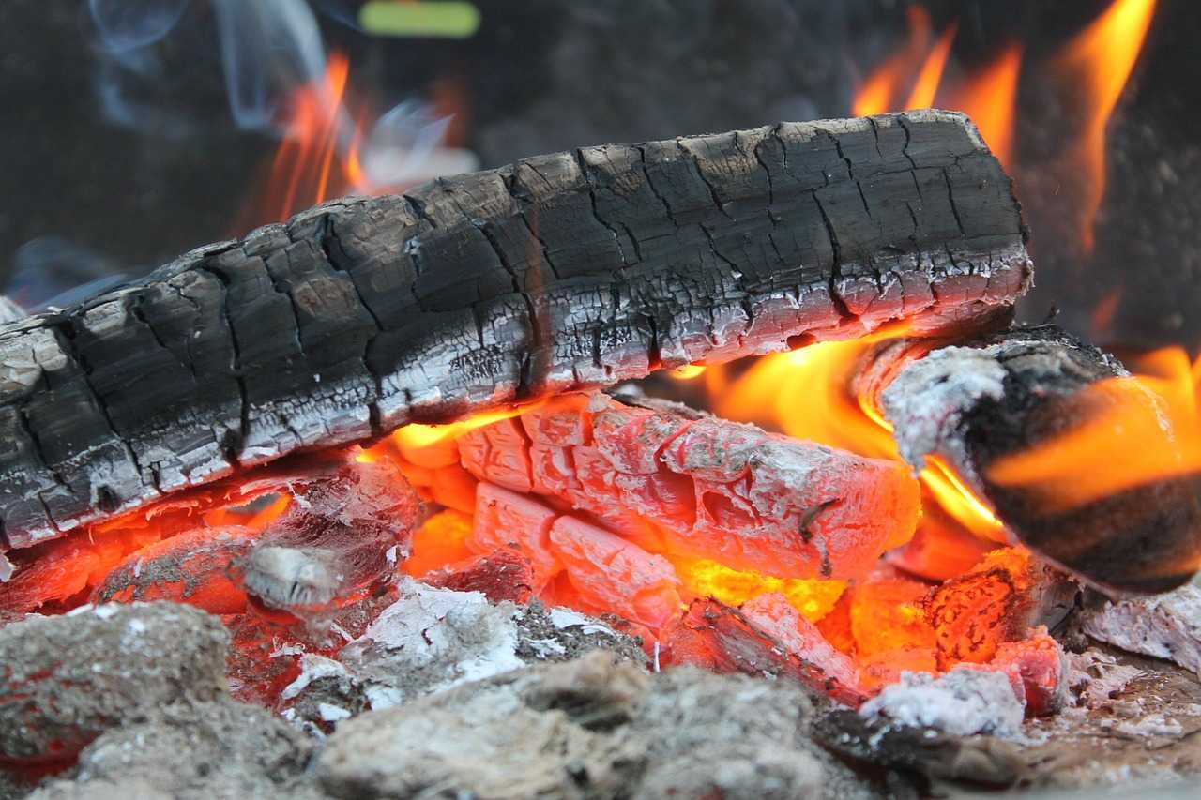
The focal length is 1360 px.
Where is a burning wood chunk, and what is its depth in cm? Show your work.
Pixel: (706, 486)
Edge pixels: (460, 439), (910, 529)
Apparent size = sqrt((910 - 460)**2 + (529 - 439)**2) = 459 px
Actual size ~ 12.0 cm
Distance = focal length * actual size / apparent size = 1360 * 12.0 / 459 = 35.6 cm
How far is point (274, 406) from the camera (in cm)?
31.6
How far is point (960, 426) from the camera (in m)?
0.29
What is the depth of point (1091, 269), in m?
0.51
